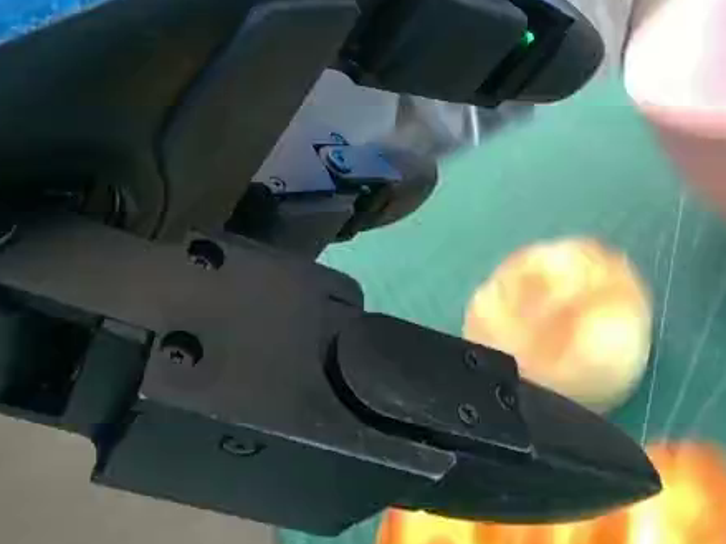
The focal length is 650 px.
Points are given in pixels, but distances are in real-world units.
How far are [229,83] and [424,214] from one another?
0.40 meters

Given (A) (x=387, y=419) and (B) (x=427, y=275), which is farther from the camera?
(B) (x=427, y=275)

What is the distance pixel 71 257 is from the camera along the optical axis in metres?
0.06

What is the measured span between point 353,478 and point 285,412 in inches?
0.48

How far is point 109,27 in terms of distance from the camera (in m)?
0.06

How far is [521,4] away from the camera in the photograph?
0.390 feet

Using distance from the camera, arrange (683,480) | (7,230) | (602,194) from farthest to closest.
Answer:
(602,194)
(683,480)
(7,230)

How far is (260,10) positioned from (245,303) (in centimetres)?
3.1

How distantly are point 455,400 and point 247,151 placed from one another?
0.128 feet

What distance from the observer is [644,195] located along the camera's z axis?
36.6cm

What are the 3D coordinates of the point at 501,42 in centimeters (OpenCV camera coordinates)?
(2.5, -4.2, 12.0)

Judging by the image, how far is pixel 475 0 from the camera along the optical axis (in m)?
0.11

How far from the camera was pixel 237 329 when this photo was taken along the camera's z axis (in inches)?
2.75

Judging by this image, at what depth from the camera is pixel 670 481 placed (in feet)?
0.57

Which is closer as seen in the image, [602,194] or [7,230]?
[7,230]

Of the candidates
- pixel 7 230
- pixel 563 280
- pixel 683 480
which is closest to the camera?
pixel 7 230

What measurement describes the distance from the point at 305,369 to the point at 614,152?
0.39m

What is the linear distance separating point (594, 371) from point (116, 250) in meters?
0.23

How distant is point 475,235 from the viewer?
16.04 inches

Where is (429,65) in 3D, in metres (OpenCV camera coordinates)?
(0.012, -0.037, 0.116)

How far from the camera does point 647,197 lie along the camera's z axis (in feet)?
1.19

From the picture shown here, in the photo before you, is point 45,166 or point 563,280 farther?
point 563,280

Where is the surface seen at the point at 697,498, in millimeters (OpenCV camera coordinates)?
(86, 58, 169)
